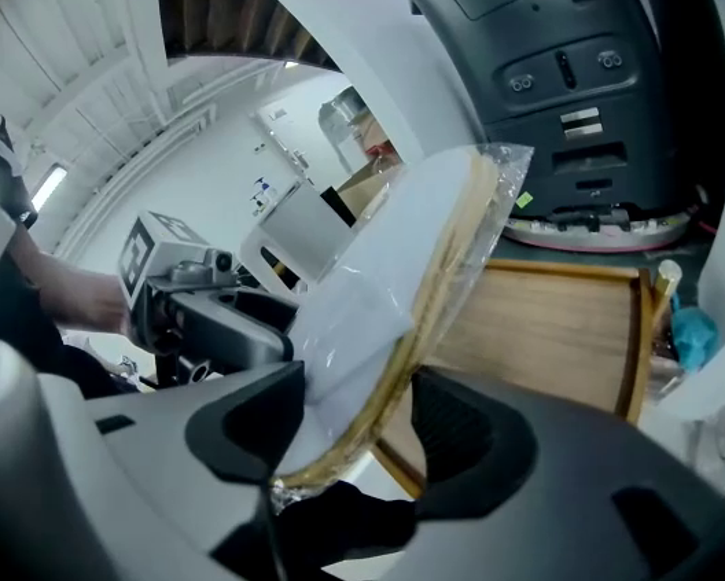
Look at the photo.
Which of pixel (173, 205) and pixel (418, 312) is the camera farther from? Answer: pixel (173, 205)
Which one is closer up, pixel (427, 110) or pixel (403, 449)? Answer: pixel (403, 449)
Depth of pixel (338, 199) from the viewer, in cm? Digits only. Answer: 62.5
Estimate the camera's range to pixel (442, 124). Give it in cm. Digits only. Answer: 54.6
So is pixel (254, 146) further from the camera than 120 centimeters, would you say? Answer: Yes
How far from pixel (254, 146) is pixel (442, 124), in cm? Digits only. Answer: 305.0
